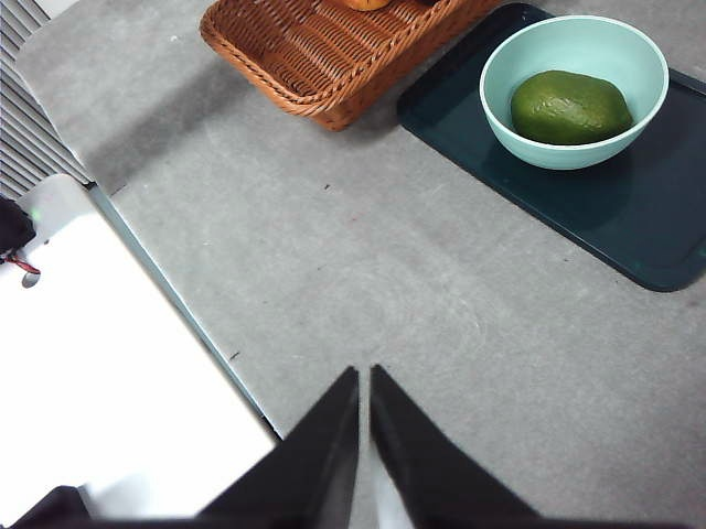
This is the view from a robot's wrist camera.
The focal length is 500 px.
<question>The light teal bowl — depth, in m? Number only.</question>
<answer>0.335</answer>
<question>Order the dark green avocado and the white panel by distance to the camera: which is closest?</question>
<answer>dark green avocado</answer>
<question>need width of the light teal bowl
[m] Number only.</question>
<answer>0.118</answer>
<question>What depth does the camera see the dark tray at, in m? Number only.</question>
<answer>0.343</answer>
